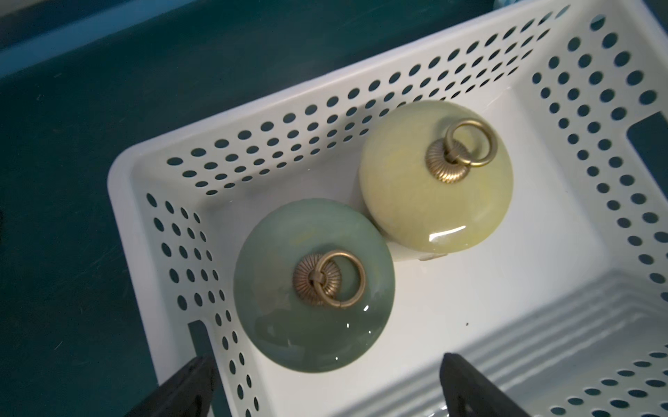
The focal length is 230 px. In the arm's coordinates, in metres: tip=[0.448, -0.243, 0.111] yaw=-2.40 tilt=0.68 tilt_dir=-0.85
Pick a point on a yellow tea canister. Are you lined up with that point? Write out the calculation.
Yellow tea canister: at (434, 177)
Going straight down, the gripper lands at: (329, 351)
Error right in the picture ~ 0.050 m
Error up in the picture ~ 0.074 m
Picture right, in the arm's axes = (cos(yaw), sin(yaw)) = (cos(-2.40), sin(-2.40)) = (-0.737, -0.675)
Picture up, in the arm's axes = (-sin(yaw), cos(yaw)) = (0.675, -0.737)
Move = error right * picture right + error up * picture up = 0.050 * (-0.737, -0.675) + 0.074 * (0.675, -0.737) = (0.013, -0.088) m
New position = tip + move = (0.448, -0.243) + (0.013, -0.088) = (0.461, -0.331) m
Distance to move = sqrt(0.013**2 + (-0.088)**2) = 0.089 m
Lined up (within 0.02 m)? 0.089 >= 0.02, so no
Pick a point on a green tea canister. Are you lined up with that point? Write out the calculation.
Green tea canister: at (314, 288)
Going straight down, the gripper lands at: (329, 351)
Error right in the picture ~ -0.007 m
Error up in the picture ~ 0.027 m
Picture right, in the arm's axes = (cos(yaw), sin(yaw)) = (cos(-2.40), sin(-2.40)) = (-0.737, -0.675)
Picture up, in the arm's axes = (-sin(yaw), cos(yaw)) = (0.675, -0.737)
Move = error right * picture right + error up * picture up = -0.007 * (-0.737, -0.675) + 0.027 * (0.675, -0.737) = (0.023, -0.015) m
New position = tip + move = (0.448, -0.243) + (0.023, -0.015) = (0.471, -0.258) m
Distance to move = sqrt(0.023**2 + (-0.015)**2) = 0.027 m
Lined up (within 0.02 m)? 0.027 >= 0.02, so no
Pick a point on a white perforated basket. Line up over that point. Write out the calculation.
White perforated basket: at (119, 172)
Going straight down, the gripper lands at: (329, 351)
Error right in the picture ~ -0.109 m
Error up in the picture ~ 0.082 m
Picture right, in the arm's axes = (cos(yaw), sin(yaw)) = (cos(-2.40), sin(-2.40)) = (-0.737, -0.675)
Picture up, in the arm's axes = (-sin(yaw), cos(yaw)) = (0.675, -0.737)
Move = error right * picture right + error up * picture up = -0.109 * (-0.737, -0.675) + 0.082 * (0.675, -0.737) = (0.136, 0.013) m
New position = tip + move = (0.448, -0.243) + (0.136, 0.013) = (0.584, -0.230) m
Distance to move = sqrt(0.136**2 + 0.013**2) = 0.137 m
Lined up before moving (within 0.02 m)? 0.137 >= 0.02, so no
